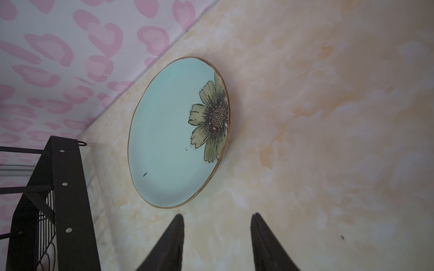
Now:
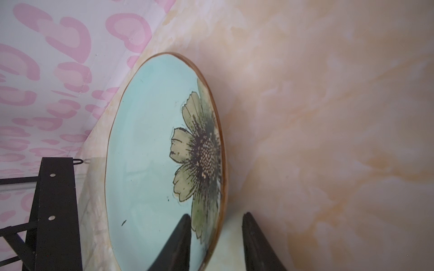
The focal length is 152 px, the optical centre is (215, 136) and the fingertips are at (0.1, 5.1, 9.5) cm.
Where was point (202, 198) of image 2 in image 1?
[213, 141]
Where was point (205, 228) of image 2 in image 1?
[216, 154]
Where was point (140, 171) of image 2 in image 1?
[160, 137]
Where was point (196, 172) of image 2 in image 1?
[208, 128]
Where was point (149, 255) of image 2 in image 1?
[174, 188]
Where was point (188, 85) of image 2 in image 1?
[205, 77]
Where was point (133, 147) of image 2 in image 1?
[155, 121]
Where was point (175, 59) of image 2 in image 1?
[198, 60]
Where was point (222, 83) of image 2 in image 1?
[227, 78]
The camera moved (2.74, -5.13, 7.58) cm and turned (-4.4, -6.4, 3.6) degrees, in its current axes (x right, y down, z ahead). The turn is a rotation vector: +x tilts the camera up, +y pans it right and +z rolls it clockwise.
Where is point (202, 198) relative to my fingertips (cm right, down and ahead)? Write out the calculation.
Match in image 1: (213, 141)
Lens distortion: small
Corrected for the turn = (213, 141) rotated by (4.4, 6.4, -3.6) degrees = (230, 129)
Shift in y = 129 - 198 = -69 px
Pixels from centre = 129 - 136 = -7 px
Depth = (focal length × move down - pixels from centre × move ahead) / shift = (152 × (-5.13) - (-7) × 7.58) / (-69) = (-779.76 - (-53.06)) / (-69) = -726.7 / (-69) = 10.5 cm
Right of the camera ≈ -0.9 cm
Down from the camera ≈ 4.0 cm
Offset = (right, down, depth) - fingertips = (-0.9, 4.0, 10.5) - (0.1, 5.1, 9.5) = (-1.0, -1.1, 1.0) cm
Would the fingertips close on that exact spot? maybe
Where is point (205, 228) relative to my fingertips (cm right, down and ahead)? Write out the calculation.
Match in image 1: (216, 154)
Lens distortion: small
Corrected for the turn = (216, 154) rotated by (4.4, 6.4, -3.6) degrees = (234, 142)
Shift in y = 142 - 228 = -86 px
Pixels from centre = 142 - 136 = 6 px
Depth = (focal length × move down - pixels from centre × move ahead) / shift = (152 × (-5.13) - 6 × 7.58) / (-86) = (-779.76 - 45.48) / (-86) = -825.24 / (-86) = 9.6 cm
Right of the camera ≈ -0.6 cm
Down from the camera ≈ 5.4 cm
Offset = (right, down, depth) - fingertips = (-0.6, 5.4, 9.6) - (0.1, 5.1, 9.5) = (-0.7, 0.3, 0.1) cm
Would the fingertips close on that exact spot? yes
